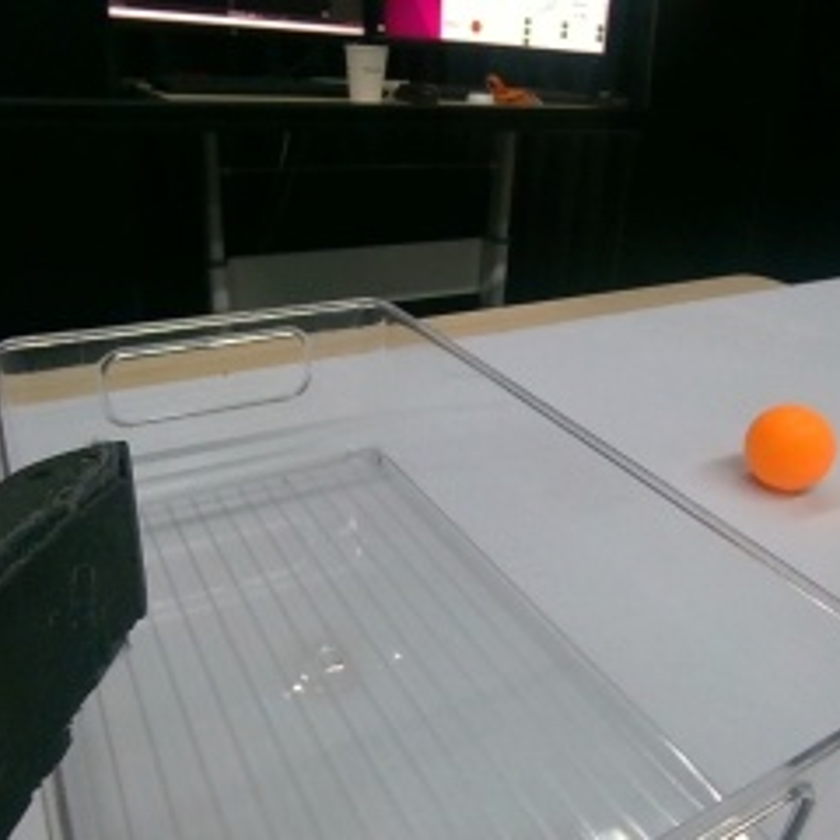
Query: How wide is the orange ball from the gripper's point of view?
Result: About 0.039m
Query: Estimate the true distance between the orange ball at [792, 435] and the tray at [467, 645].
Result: About 0.189m
